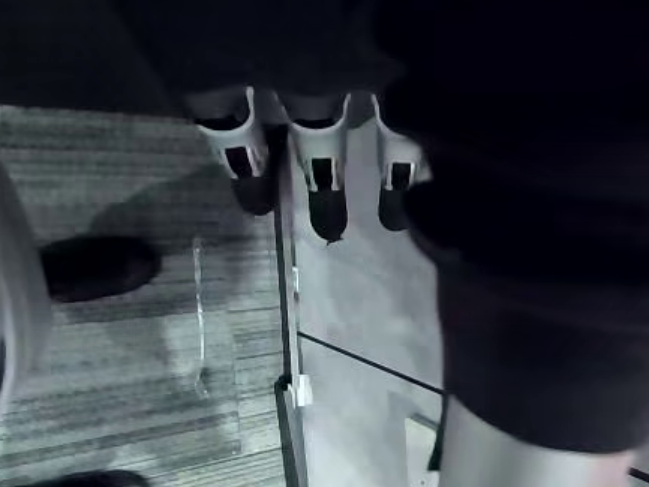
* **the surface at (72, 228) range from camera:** 56.9 cm
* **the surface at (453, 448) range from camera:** 7.3 cm
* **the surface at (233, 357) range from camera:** 62.8 cm
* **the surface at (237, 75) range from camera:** 9.4 cm
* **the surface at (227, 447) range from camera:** 62.4 cm
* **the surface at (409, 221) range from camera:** 7.2 cm
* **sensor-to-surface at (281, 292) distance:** 65.4 cm
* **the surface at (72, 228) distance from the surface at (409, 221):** 58.2 cm
